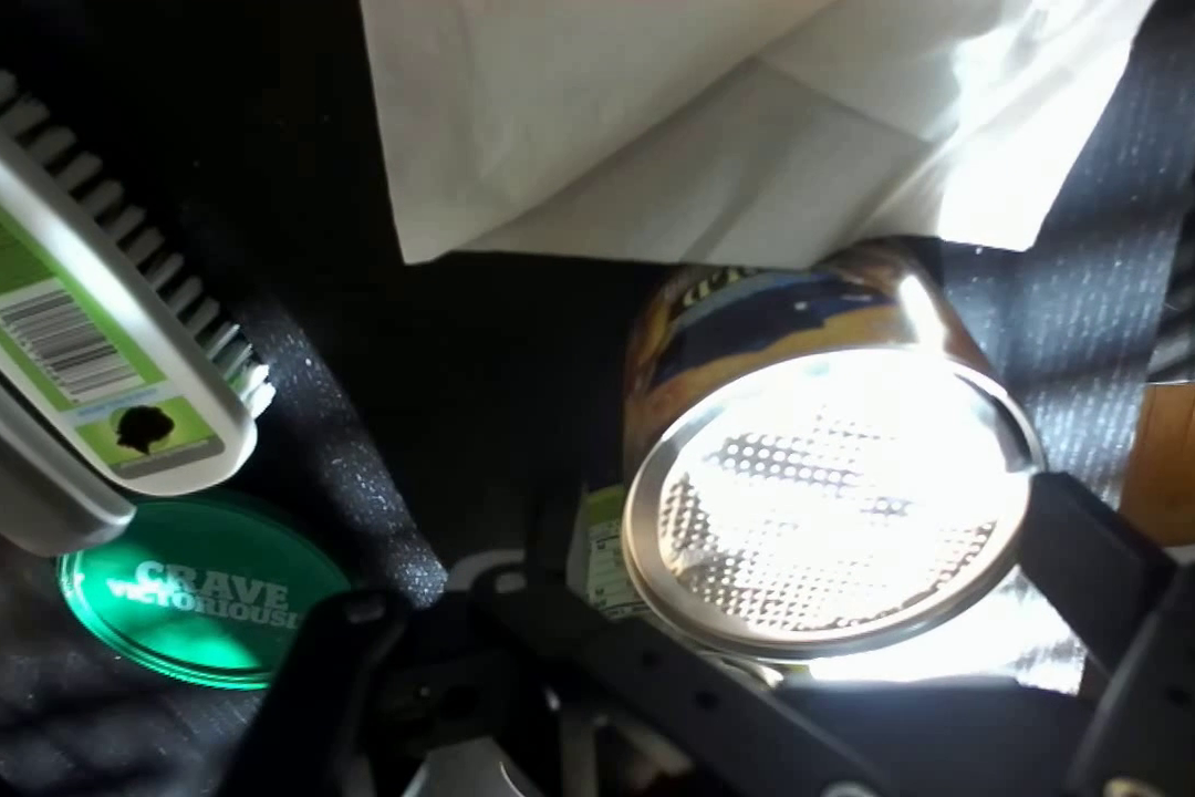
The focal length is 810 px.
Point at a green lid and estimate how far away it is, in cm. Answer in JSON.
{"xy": [191, 593], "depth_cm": 25.4}
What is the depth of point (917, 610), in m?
0.172
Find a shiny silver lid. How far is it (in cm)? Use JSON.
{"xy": [825, 499], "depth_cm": 15.6}
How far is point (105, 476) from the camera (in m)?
0.197
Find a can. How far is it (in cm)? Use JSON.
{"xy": [752, 335], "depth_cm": 15.0}
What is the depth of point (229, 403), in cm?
18.7
